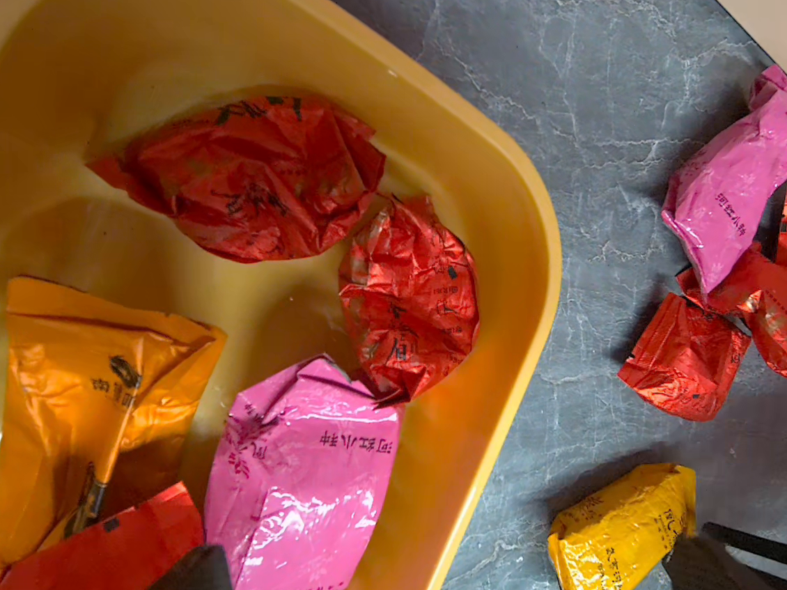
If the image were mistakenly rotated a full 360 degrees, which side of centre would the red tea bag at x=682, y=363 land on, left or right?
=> Right
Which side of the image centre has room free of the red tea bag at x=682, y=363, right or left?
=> Left
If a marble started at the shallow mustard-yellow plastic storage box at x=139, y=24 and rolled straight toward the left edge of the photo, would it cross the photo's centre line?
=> No
